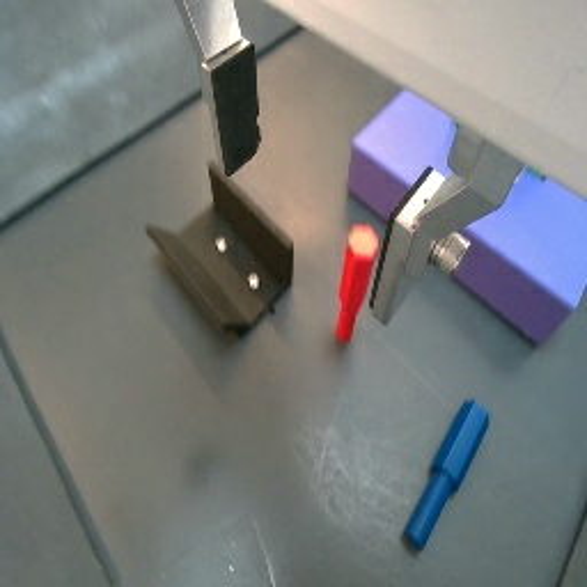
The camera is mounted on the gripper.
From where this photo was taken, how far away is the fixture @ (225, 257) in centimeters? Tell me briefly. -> Looks like 37.0 centimetres.
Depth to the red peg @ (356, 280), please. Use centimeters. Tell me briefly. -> 27.0 centimetres.
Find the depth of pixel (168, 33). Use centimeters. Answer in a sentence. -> That's 47.8 centimetres.
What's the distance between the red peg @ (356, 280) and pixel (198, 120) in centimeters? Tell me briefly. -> About 31.8 centimetres apart.
